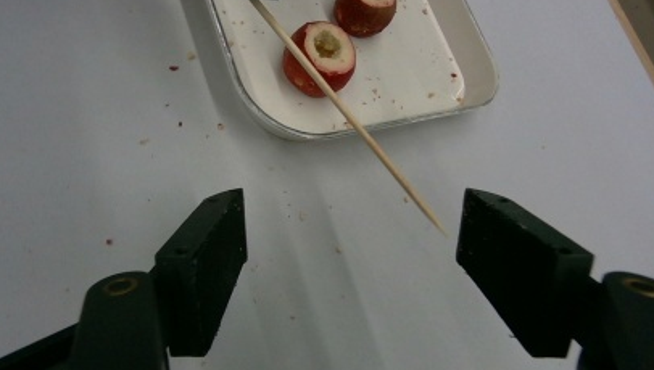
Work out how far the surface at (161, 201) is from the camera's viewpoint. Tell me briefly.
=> In this image, the depth of the surface at (161, 201) is roughly 122 mm.
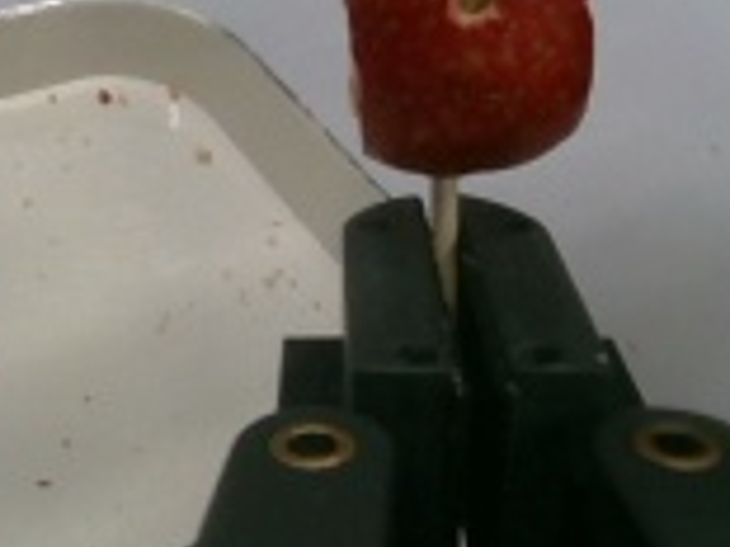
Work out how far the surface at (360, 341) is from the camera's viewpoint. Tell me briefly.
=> In this image, the depth of the surface at (360, 341) is roughly 81 mm.
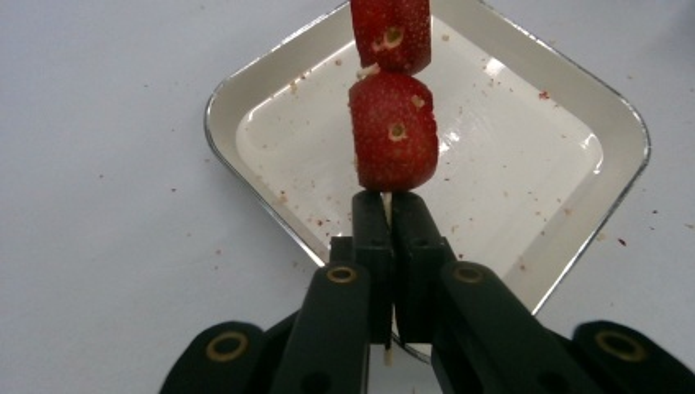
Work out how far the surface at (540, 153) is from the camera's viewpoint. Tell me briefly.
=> In this image, the depth of the surface at (540, 153) is roughly 164 mm.
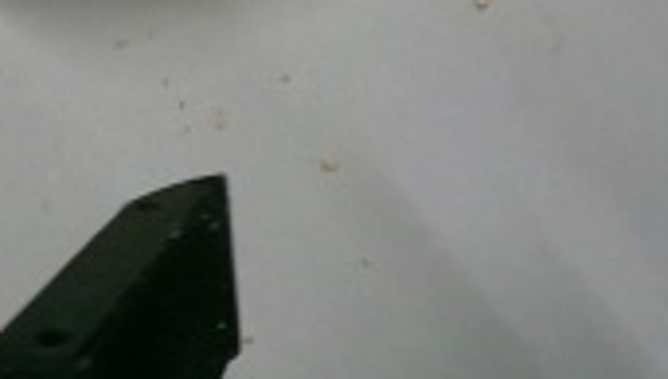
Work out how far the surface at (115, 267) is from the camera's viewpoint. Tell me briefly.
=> In this image, the depth of the surface at (115, 267) is roughly 79 mm.
